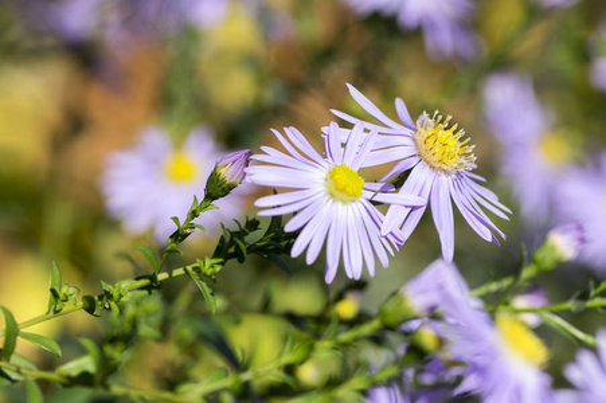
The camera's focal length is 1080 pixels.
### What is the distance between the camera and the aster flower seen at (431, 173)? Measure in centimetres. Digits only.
13.8

